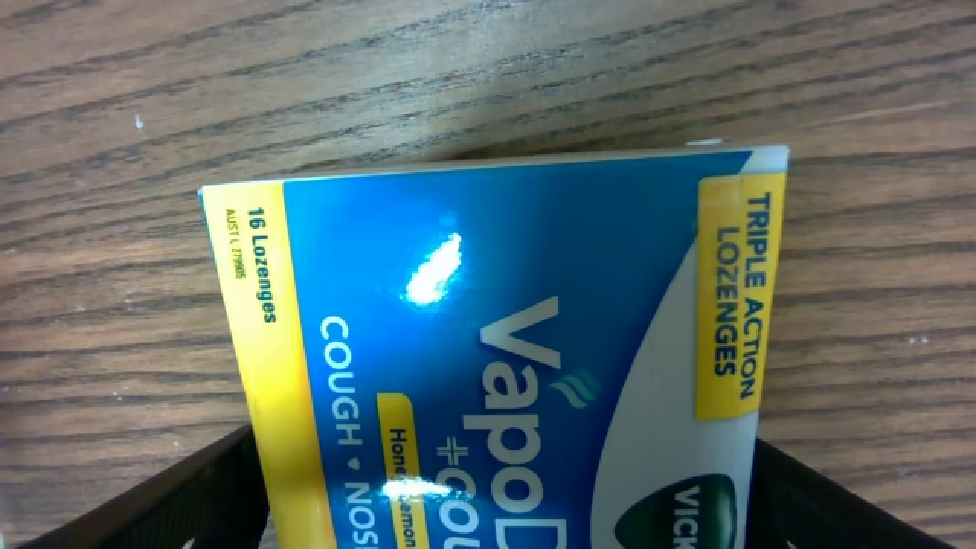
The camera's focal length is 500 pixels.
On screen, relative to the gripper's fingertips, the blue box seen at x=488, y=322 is higher.
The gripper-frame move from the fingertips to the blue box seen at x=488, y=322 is 0.001 meters to the right, 0.038 meters up and 0.015 meters back.
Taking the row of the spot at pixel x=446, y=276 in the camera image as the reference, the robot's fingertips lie below it.
